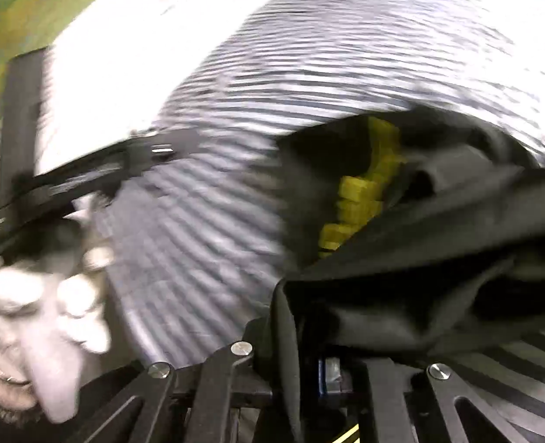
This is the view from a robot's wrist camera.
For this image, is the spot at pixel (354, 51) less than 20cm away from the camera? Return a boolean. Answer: False
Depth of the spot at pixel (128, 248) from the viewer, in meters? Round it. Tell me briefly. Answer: The spot at pixel (128, 248) is at a depth of 0.42m.
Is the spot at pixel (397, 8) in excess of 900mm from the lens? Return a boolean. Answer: False
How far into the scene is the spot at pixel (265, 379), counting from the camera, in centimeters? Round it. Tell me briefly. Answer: Seen from the camera, the spot at pixel (265, 379) lies at a depth of 7cm.
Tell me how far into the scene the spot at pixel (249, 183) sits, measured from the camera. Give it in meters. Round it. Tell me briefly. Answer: Relative to the camera, the spot at pixel (249, 183) sits at a depth of 0.32m.
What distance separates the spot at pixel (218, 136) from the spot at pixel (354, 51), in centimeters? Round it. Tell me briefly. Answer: Straight-line distance, the spot at pixel (218, 136) to the spot at pixel (354, 51): 26cm.
